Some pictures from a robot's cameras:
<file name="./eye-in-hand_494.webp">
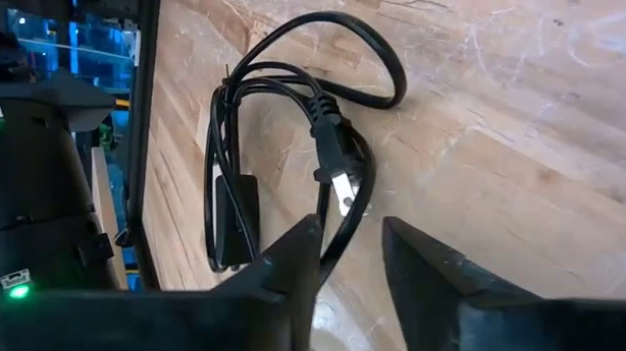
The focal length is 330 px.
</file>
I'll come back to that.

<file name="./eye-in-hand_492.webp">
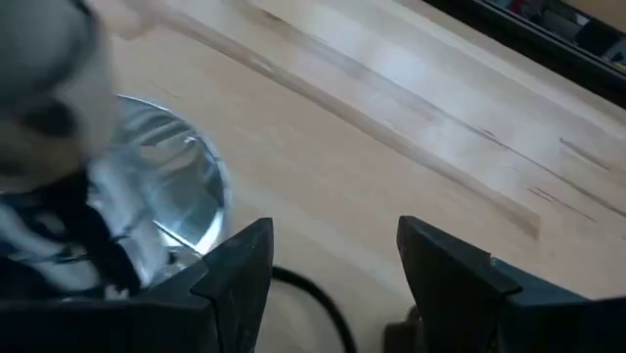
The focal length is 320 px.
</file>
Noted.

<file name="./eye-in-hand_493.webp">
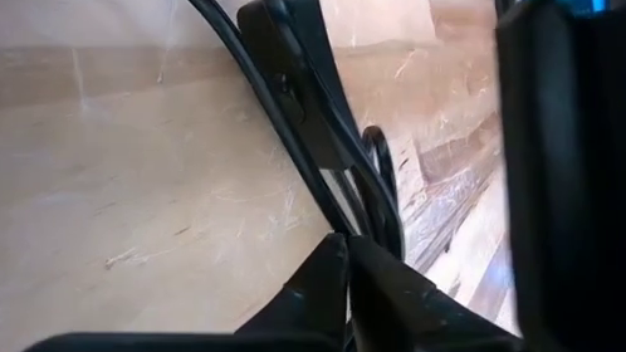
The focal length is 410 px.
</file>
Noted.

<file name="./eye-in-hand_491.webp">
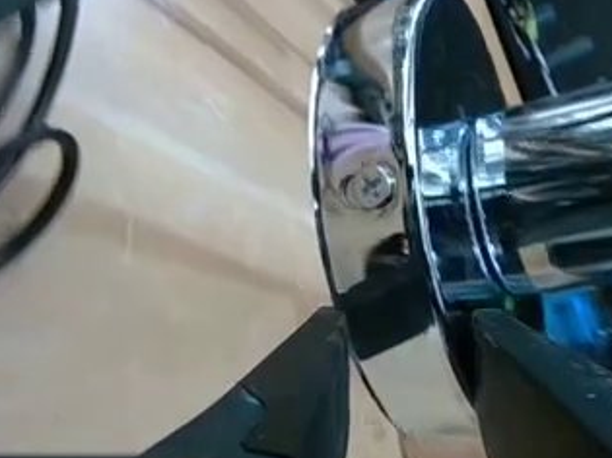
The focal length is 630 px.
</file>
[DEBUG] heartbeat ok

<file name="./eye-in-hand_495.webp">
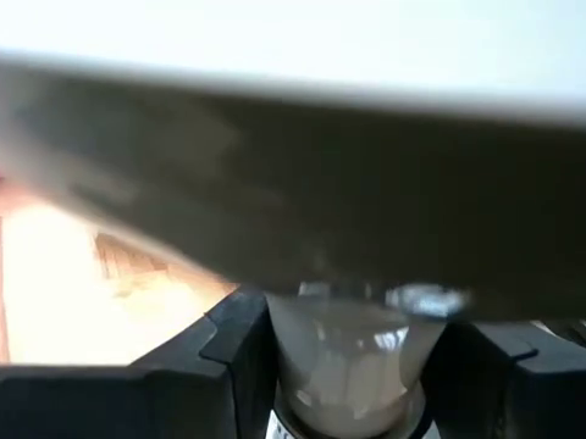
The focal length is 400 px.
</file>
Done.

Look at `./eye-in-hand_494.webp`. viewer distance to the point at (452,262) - 0.072 m
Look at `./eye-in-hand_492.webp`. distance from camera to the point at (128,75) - 0.157 m
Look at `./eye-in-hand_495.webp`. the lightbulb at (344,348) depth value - 0.065 m
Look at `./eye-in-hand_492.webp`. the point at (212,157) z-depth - 0.143 m
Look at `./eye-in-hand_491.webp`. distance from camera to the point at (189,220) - 0.251 m
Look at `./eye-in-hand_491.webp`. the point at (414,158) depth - 0.106 m
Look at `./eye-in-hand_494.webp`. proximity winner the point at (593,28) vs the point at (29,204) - the point at (593,28)
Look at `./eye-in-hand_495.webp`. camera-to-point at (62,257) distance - 0.181 m
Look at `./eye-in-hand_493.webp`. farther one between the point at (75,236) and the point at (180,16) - the point at (180,16)
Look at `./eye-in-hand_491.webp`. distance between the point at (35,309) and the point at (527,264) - 0.132 m
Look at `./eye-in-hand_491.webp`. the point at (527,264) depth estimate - 0.108 m
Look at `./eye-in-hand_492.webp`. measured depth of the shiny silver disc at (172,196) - 0.128 m
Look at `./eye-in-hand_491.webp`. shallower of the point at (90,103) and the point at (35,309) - the point at (35,309)
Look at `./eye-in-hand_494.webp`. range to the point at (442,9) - 0.109 m
